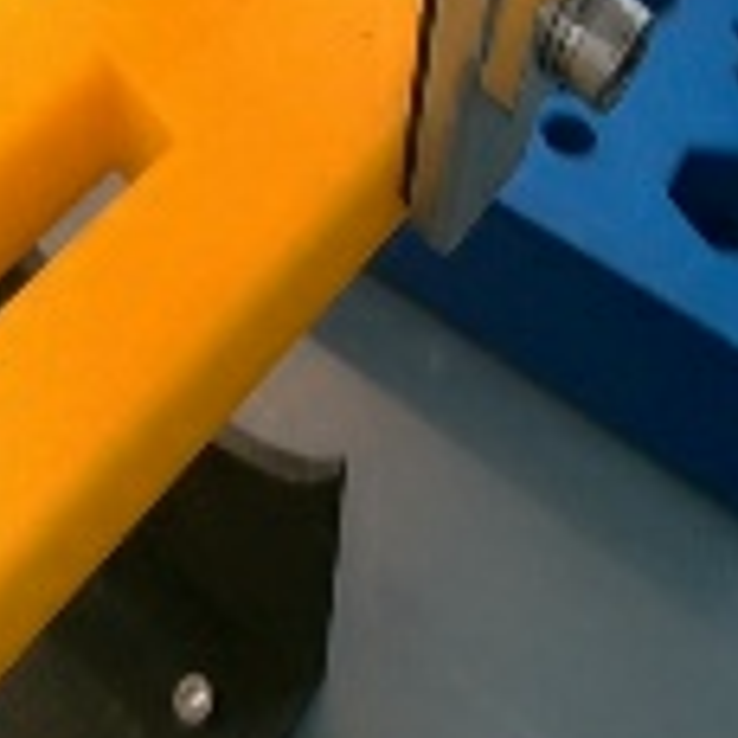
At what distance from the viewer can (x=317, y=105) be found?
0.12 meters

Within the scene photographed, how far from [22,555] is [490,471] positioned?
0.802ft

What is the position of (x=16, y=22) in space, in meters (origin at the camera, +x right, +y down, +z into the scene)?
(-0.045, -0.033, 0.121)

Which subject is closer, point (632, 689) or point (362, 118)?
point (362, 118)

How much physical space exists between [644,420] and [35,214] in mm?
251

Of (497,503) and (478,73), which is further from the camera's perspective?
(497,503)

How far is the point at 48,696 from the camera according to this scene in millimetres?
270

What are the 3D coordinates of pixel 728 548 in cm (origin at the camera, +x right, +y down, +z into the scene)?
(11.0, 4.0, 32.8)

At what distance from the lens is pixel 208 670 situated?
27.9 centimetres

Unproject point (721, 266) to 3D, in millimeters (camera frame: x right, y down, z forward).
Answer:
(107, -24, 318)

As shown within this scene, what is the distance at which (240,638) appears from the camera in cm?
28.5

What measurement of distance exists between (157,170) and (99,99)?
0.045 feet

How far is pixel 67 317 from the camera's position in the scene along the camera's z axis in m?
0.11

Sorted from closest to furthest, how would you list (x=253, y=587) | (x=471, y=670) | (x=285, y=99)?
(x=285, y=99) < (x=253, y=587) < (x=471, y=670)

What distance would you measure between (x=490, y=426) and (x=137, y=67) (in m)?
0.24

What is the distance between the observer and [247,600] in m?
0.28

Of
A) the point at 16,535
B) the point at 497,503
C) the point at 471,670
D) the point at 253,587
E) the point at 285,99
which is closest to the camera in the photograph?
the point at 16,535

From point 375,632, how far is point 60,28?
0.667ft

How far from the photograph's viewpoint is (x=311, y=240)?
4.57 inches

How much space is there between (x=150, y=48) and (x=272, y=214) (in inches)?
0.94

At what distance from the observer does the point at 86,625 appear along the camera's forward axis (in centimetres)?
28.1

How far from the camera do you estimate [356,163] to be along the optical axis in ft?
0.39

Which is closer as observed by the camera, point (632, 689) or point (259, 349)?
point (259, 349)
